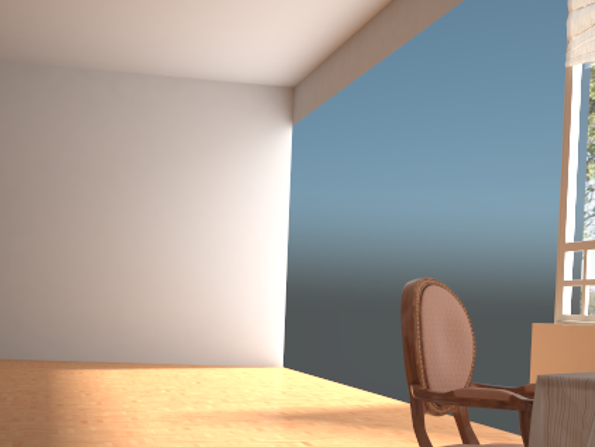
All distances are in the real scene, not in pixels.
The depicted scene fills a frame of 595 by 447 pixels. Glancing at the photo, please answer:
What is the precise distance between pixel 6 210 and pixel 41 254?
739 millimetres

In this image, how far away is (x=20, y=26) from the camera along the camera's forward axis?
15189 millimetres

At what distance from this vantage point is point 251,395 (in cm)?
1178

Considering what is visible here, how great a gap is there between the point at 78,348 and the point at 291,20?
5939 mm

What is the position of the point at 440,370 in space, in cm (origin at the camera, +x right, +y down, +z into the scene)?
(42, 43, 362)

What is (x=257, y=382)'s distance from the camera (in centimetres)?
1386

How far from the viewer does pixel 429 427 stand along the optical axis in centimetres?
899

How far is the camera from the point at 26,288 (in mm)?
17327

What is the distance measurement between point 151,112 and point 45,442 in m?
10.9

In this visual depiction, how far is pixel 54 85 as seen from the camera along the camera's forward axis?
1757 cm

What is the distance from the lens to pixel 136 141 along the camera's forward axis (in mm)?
17719

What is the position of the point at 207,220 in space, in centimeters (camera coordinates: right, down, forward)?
(-125, -3, 1785)

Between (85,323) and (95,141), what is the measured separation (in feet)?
8.20

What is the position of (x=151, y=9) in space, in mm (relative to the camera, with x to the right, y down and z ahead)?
(-1552, -2285, 13948)

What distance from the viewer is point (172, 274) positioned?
58.1ft

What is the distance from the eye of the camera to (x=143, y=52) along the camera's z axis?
53.6 ft

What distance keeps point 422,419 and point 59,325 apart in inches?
564

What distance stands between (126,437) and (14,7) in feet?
25.7
